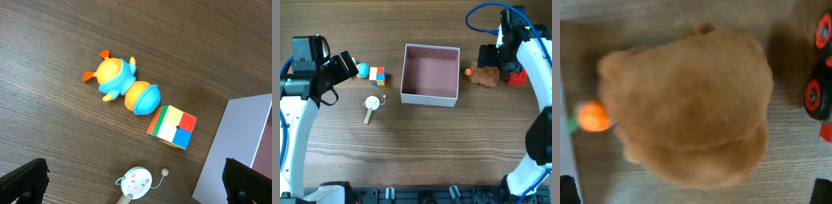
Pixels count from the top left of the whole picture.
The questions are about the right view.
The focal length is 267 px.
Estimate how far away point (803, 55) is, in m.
0.20
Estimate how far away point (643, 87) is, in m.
0.13
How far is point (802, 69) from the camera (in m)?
0.20
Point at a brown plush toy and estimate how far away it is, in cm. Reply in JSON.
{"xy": [689, 117], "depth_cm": 12.7}
